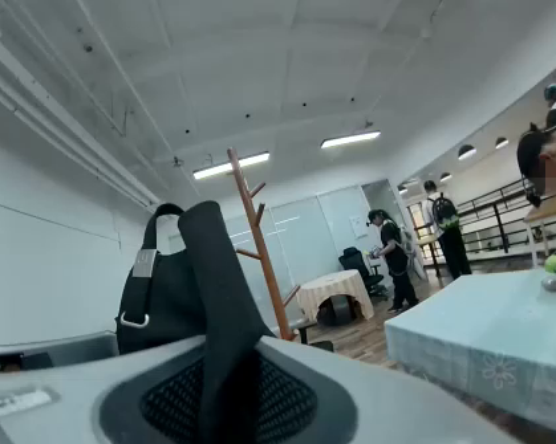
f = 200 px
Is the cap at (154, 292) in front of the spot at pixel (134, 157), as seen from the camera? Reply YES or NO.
YES
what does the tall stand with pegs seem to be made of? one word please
wood
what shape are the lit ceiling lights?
long, thin rectangles
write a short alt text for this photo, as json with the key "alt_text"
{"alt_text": "wide-angle view of a bright room with a white ceiling, tables covered in cloths and a few people in the background"}
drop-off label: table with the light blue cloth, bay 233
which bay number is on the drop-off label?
the drop-off label says bay 233.
